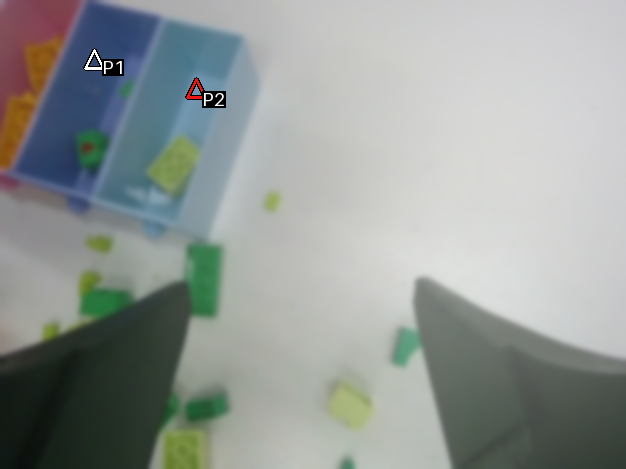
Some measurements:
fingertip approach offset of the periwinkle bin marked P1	272 mm
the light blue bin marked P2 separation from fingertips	310 mm
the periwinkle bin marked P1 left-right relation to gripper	Left
